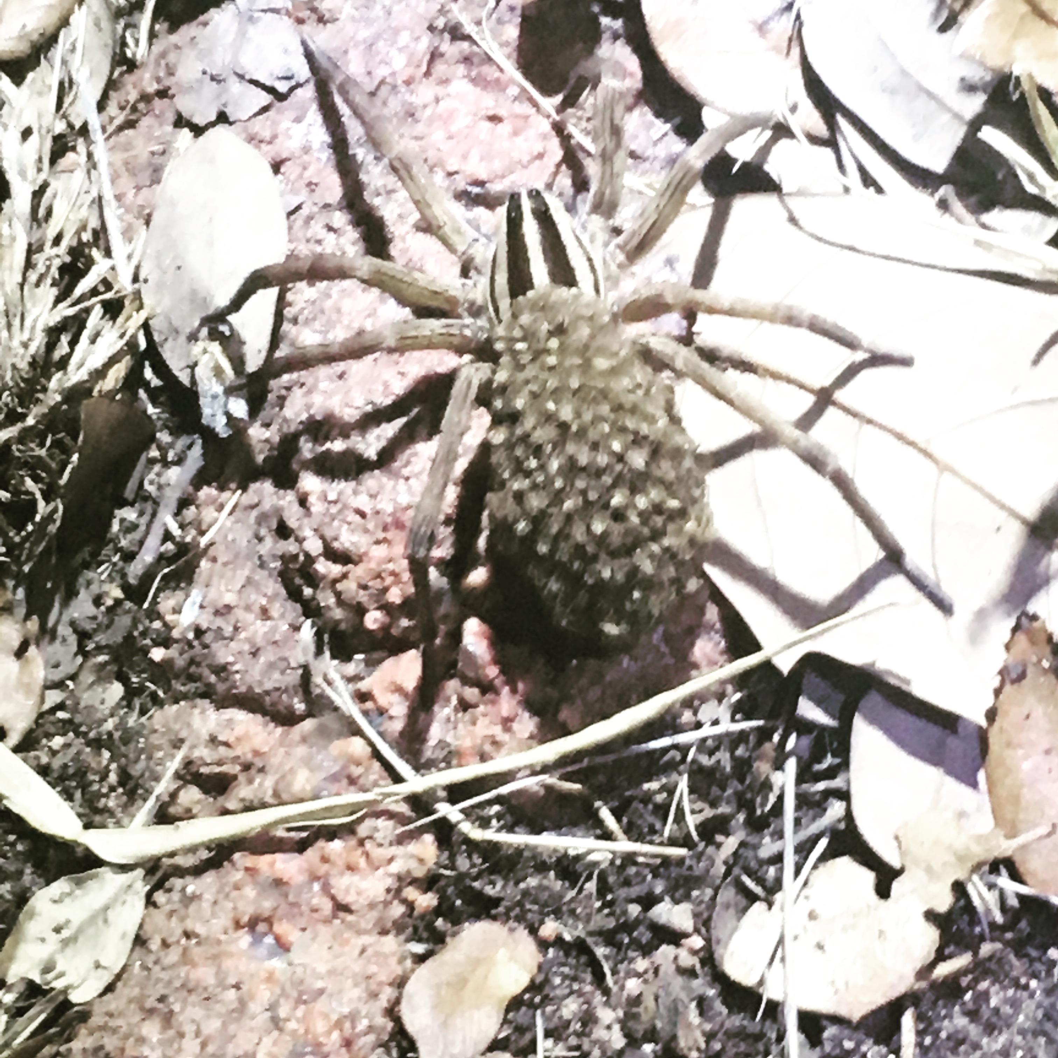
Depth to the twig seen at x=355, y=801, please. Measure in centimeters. 9.8 cm.
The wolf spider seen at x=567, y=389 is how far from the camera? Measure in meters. 0.096 m.
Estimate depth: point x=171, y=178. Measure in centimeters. 10.9 cm.
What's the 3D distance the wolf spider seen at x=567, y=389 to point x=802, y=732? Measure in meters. 0.025 m.
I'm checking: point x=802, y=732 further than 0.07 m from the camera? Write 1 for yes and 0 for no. 1
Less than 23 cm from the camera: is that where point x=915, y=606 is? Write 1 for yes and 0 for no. 1
